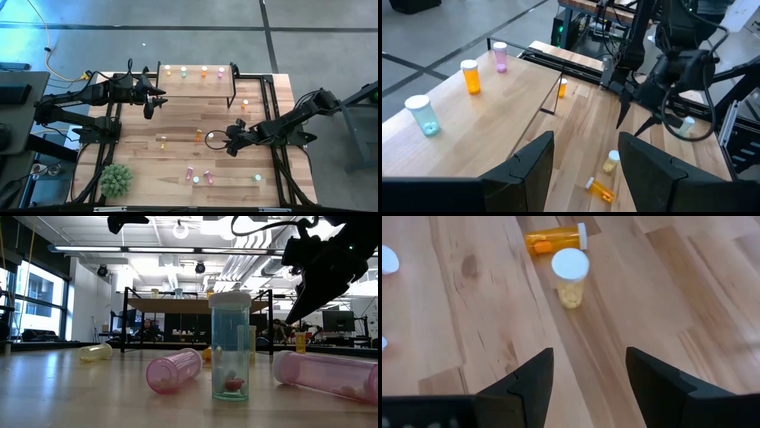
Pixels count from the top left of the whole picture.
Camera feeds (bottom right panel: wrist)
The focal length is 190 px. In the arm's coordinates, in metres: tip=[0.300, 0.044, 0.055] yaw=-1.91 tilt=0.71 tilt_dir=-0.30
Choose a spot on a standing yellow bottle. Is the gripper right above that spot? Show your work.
Standing yellow bottle: pixel (570, 286)
Spot straight below the gripper: (589, 368)
Error right in the picture: about -0.015 m
Error up in the picture: about 0.056 m
Picture right, in the arm's axes = (cos(yaw), sin(yaw)) = (cos(-1.91), sin(-1.91)) = (-0.333, -0.943)
Picture up, in the arm's axes = (-sin(yaw), cos(yaw)) = (0.943, -0.333)
Move = error right * picture right + error up * picture up = -0.015 * (-0.333, -0.943) + 0.056 * (0.943, -0.333) = (0.058, -0.005) m
Target = tip + move = (0.300, 0.044) + (0.058, -0.005) = (0.358, 0.039) m
Length of the move = sqrt(0.058^2 + (-0.005)^2) = 0.058 m
Lined up (within 0.02 m)? 0.058 >= 0.02, so no
